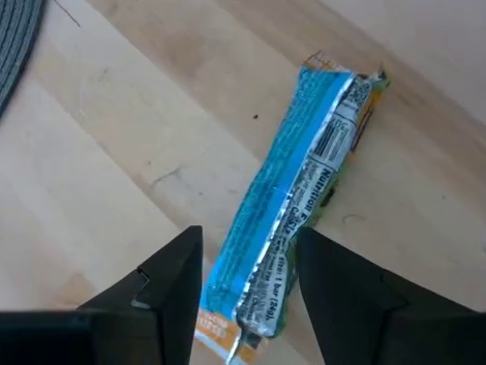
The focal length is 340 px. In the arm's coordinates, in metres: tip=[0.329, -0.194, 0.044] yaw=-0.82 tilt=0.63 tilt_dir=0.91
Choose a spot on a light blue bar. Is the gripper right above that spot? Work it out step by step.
Light blue bar: at (294, 204)
Where the gripper would land: (251, 244)
Offset right in the picture ≈ 0.016 m
Offset up in the picture ≈ 0.015 m
Picture right, in the arm's axes = (cos(yaw), sin(yaw)) = (cos(-0.82), sin(-0.82)) = (0.682, -0.731)
Picture up, in the arm's axes = (-sin(yaw), cos(yaw)) = (0.731, 0.682)
Move = offset right * picture right + offset up * picture up = 0.016 * (0.682, -0.731) + 0.015 * (0.731, 0.682) = (0.022, -0.001) m
New position = tip + move = (0.329, -0.194) + (0.022, -0.001) = (0.351, -0.195) m
Distance to move = sqrt(0.022^2 + (-0.001)^2) = 0.022 m
Lined up (within 0.02 m)? 0.022 >= 0.02, so no
